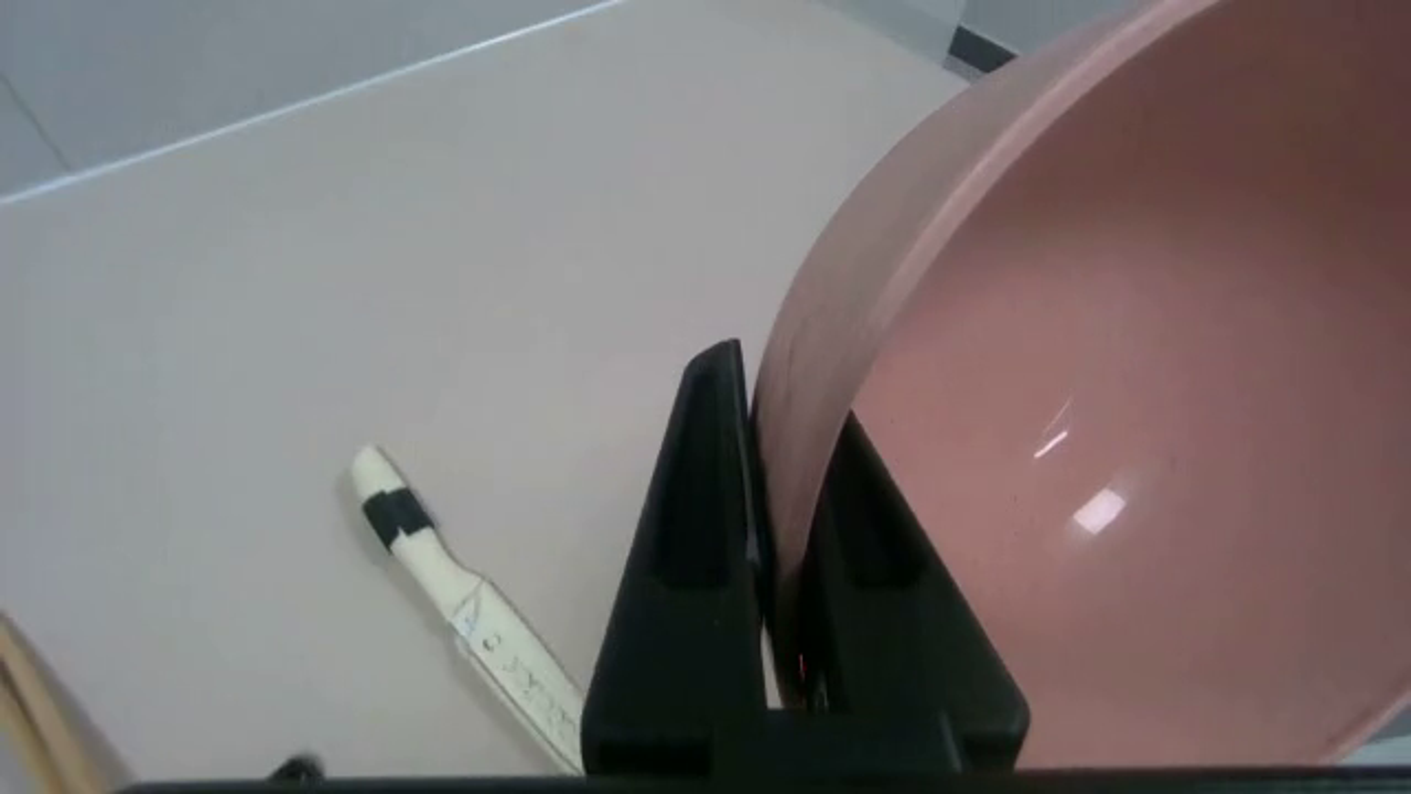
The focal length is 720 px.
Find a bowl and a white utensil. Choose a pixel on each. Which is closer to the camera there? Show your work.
Bowl: pixel (1147, 376), depth ≈ 14.7 cm
White utensil: pixel (450, 592), depth ≈ 31.0 cm
Depths: 14.7 < 31.0
Closer to the camera: bowl
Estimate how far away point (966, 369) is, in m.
0.140
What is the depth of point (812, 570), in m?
0.081
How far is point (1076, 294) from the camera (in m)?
0.140
